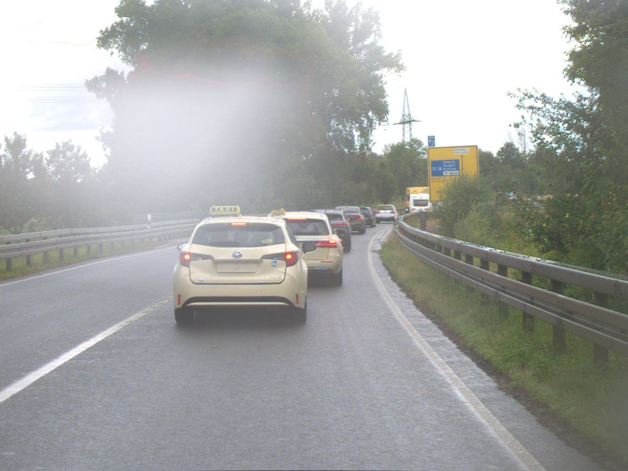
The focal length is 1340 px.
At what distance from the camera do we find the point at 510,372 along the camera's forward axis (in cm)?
1239

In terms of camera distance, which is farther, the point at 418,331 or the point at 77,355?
the point at 418,331

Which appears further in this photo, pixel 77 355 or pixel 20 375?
pixel 77 355

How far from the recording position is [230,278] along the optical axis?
17.0 m

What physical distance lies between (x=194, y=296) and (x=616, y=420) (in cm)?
872

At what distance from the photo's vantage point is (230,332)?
17.1 meters

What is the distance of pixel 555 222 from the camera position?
80.7 feet

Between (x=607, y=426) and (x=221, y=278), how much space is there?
8.53m

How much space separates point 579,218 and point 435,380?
42.3 feet

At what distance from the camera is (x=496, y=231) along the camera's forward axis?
154 feet

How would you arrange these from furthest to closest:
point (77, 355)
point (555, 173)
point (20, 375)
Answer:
point (555, 173), point (77, 355), point (20, 375)

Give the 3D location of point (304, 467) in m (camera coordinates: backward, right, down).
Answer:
(-7.99, -0.06, 1.37)

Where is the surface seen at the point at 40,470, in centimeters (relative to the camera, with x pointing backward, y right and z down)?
(-787, -160, 136)

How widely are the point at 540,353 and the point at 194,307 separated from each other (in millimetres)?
5926

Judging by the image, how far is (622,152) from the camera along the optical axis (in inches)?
794

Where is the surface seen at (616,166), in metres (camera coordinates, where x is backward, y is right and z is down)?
(-20.18, 4.53, -1.02)

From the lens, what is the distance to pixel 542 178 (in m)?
25.6

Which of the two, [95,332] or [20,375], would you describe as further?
[95,332]

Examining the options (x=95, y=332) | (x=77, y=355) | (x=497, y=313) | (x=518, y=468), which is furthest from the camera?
(x=497, y=313)

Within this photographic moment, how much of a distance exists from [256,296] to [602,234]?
22.1 feet

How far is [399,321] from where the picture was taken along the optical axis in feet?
60.5

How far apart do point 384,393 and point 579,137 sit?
13839 mm

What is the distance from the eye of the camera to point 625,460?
26.6ft
